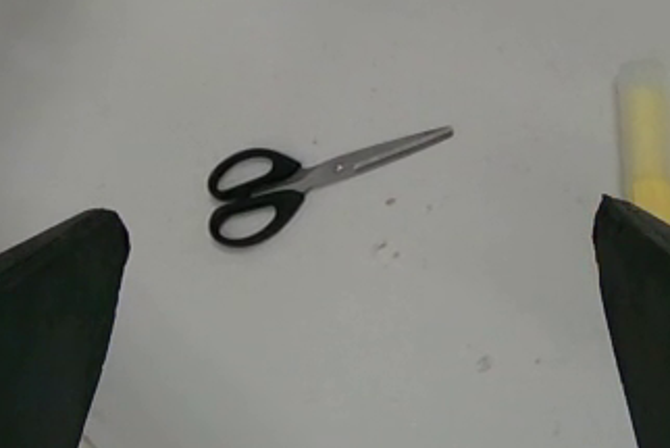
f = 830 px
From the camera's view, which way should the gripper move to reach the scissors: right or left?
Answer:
Left
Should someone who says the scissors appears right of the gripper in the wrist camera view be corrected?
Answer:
Yes
